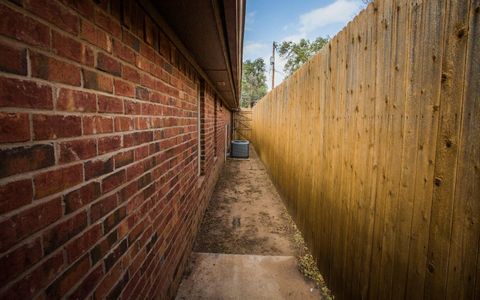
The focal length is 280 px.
Checking: how far is the brick at (57, 180) from my camera right now, in centimeters? Leave out the unit.
Answer: 78.6
Distance of the point at (32, 163) relative to the brick at (57, 180), in centimeters? Leave out the unit.
Answer: 7.5
The point at (32, 163) vs the point at (419, 75), which is nearer the lens?
Answer: point at (32, 163)
Judge whether the point at (475, 178) lies more than 40 centimeters away from the camera.
Answer: yep
Could you check if the point at (415, 234) is closer to the camera than 37 centimeters?
Answer: nope
